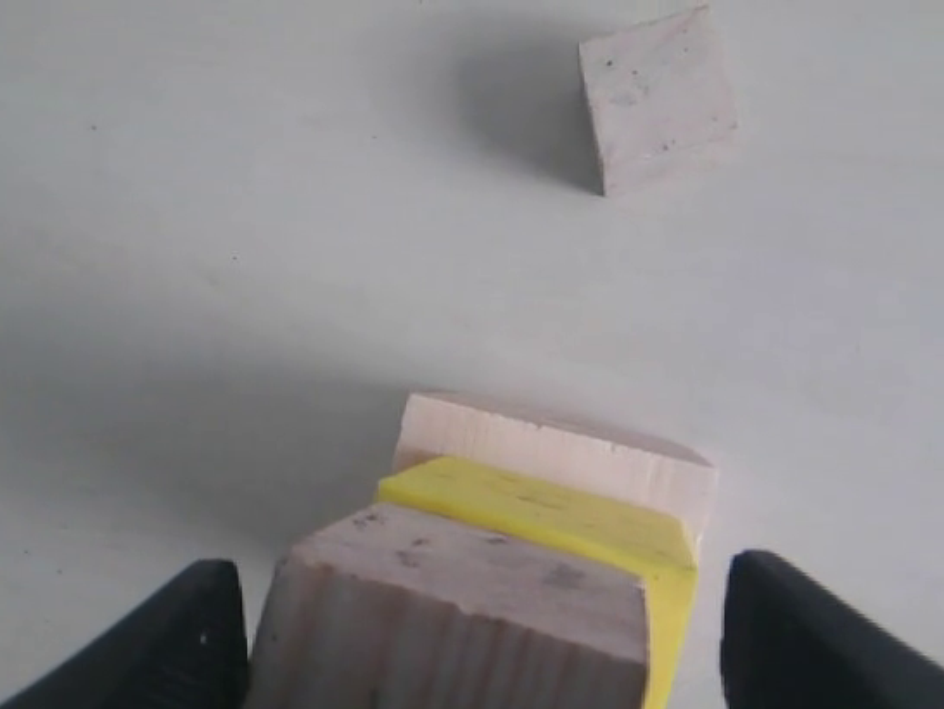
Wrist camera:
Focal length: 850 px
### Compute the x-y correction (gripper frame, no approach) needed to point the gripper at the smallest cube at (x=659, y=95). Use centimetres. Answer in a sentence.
To line the gripper up with the smallest cube at (x=659, y=95) in its own frame, it should move 5.4 centimetres to the right and 6.4 centimetres up.

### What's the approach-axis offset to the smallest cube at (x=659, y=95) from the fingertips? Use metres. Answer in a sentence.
In the gripper's forward direction, the gap from the tips to the smallest cube at (x=659, y=95) measures 0.160 metres.

